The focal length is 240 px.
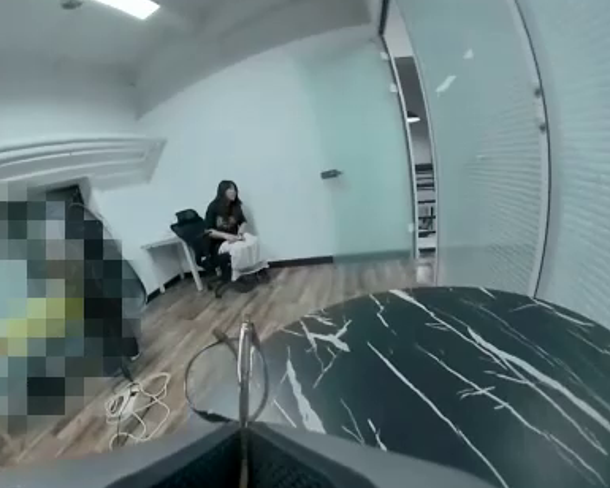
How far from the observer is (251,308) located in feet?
7.072

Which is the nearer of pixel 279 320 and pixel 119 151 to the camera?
pixel 279 320

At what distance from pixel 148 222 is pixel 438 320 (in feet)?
11.565

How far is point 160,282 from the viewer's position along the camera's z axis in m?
2.973

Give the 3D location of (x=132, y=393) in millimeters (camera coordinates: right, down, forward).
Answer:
(-1108, 959, 1085)

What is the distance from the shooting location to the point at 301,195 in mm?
2820

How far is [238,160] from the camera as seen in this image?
2842mm

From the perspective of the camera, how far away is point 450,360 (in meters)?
0.327

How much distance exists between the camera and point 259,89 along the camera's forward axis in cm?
260.1

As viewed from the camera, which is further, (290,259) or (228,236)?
(290,259)

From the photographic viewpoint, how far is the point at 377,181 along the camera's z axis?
2.637 metres

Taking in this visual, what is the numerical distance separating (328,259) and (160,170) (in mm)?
2613

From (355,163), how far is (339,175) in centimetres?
20.0

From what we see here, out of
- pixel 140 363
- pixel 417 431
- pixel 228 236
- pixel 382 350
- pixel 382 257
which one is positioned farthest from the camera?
pixel 382 257

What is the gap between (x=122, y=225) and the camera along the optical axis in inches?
99.67

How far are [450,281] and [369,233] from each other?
4.354 ft

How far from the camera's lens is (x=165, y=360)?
57.28 inches

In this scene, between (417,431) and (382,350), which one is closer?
(417,431)

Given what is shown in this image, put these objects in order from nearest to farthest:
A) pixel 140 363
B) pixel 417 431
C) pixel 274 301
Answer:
1. pixel 417 431
2. pixel 140 363
3. pixel 274 301

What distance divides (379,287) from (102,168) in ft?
11.175

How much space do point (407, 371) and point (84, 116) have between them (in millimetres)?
3696

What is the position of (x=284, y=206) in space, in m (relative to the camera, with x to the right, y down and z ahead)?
(-0.233, -0.441, 2.891)

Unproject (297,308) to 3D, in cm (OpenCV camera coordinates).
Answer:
(-5.6, 55.0, 204.1)
